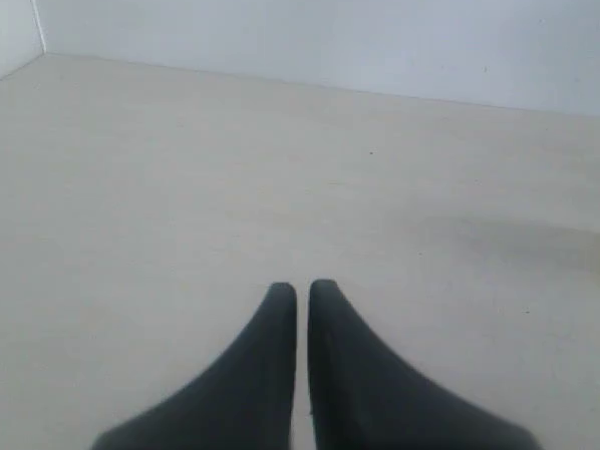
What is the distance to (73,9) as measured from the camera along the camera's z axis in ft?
2.123

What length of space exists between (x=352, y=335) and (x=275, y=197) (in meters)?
0.370

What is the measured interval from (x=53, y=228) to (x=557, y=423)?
1.238ft

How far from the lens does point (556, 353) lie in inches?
13.26

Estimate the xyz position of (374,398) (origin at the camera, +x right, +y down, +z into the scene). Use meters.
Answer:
(0.010, 0.023, 0.066)

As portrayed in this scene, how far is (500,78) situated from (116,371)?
0.543 meters

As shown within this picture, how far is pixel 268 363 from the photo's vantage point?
0.078m

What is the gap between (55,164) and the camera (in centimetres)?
46.7

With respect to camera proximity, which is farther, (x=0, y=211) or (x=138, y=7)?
(x=138, y=7)

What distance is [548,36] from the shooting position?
56.9 cm

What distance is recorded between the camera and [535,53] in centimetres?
58.4

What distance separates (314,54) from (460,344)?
42.8 centimetres

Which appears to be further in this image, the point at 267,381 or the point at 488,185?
the point at 488,185

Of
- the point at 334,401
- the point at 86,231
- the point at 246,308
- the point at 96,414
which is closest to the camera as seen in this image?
the point at 334,401

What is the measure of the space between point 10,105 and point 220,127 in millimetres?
233

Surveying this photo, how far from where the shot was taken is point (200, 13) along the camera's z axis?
0.619 meters

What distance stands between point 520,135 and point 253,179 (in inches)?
13.36

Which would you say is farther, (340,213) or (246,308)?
(340,213)

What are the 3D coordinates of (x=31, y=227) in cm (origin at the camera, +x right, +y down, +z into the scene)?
(-21.1, 0.1, 39.5)

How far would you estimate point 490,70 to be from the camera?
0.604 m

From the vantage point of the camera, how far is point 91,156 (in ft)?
1.585

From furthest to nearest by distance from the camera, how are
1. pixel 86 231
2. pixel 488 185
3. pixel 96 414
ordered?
pixel 488 185, pixel 86 231, pixel 96 414

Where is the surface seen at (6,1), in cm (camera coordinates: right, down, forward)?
(-36.5, -27.8, 61.0)
